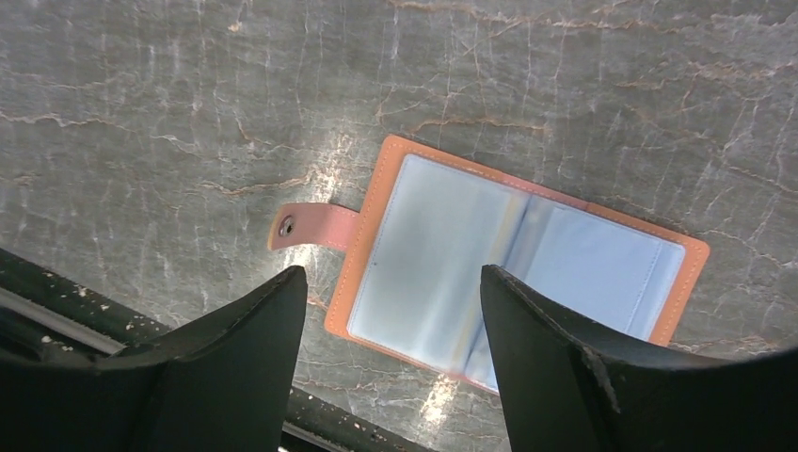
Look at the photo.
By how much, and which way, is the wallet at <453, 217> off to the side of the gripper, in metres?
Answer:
Probably 0.028 m to the right.
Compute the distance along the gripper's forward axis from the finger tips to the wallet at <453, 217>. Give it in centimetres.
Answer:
Estimated 4.5 cm.
